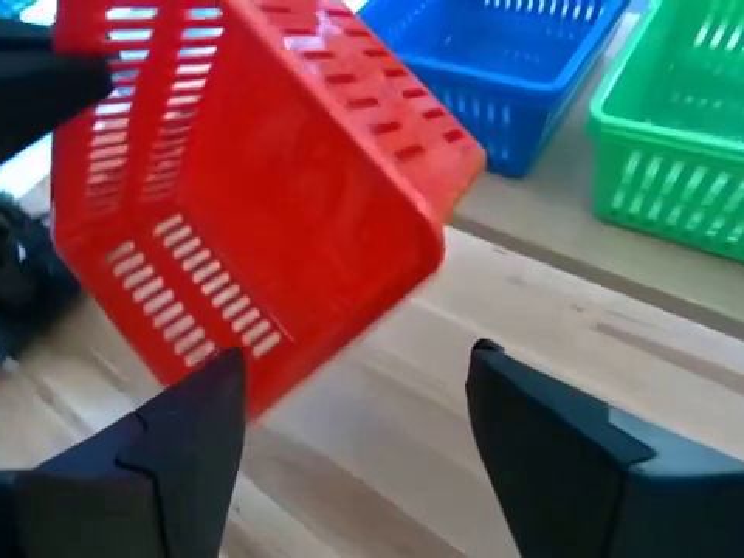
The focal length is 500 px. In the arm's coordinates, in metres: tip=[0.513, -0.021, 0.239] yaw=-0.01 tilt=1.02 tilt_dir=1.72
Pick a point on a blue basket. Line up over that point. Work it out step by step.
Blue basket: pixel (501, 55)
Going straight down, the gripper lands at: (430, 549)
Offset right in the picture ≈ 0.090 m
Offset up in the picture ≈ 0.270 m
Picture right, in the arm's axes = (cos(yaw), sin(yaw)) = (cos(-0.01), sin(-0.01)) = (1.000, -0.010)
Picture up, in the arm's axes = (-sin(yaw), cos(yaw)) = (0.010, 1.000)
Move = offset right × picture right + offset up × picture up = 0.090 × (1.000, -0.010) + 0.270 × (0.010, 1.000) = (0.093, 0.269) m
New position = tip + move = (0.513, -0.021) + (0.093, 0.269) = (0.606, 0.248) m
Length of the move = √(0.093² + 0.269²) = 0.285 m
Lined up before the move (within 0.02 m)? 0.285 ≥ 0.02, so no
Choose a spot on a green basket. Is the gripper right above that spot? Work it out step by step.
Green basket: pixel (695, 107)
Going straight down, the gripper lands at: (430, 549)
Offset right in the picture ≈ 0.171 m
Offset up in the picture ≈ 0.183 m
Picture right, in the arm's axes = (cos(yaw), sin(yaw)) = (cos(-0.01), sin(-0.01)) = (1.000, -0.010)
Picture up, in the arm's axes = (-sin(yaw), cos(yaw)) = (0.010, 1.000)
Move = offset right × picture right + offset up × picture up = 0.171 × (1.000, -0.010) + 0.183 × (0.010, 1.000) = (0.173, 0.181) m
New position = tip + move = (0.513, -0.021) + (0.173, 0.181) = (0.686, 0.160) m
Length of the move = √(0.173² + 0.181²) = 0.250 m
Lined up (within 0.02 m)? 0.250 ≥ 0.02, so no
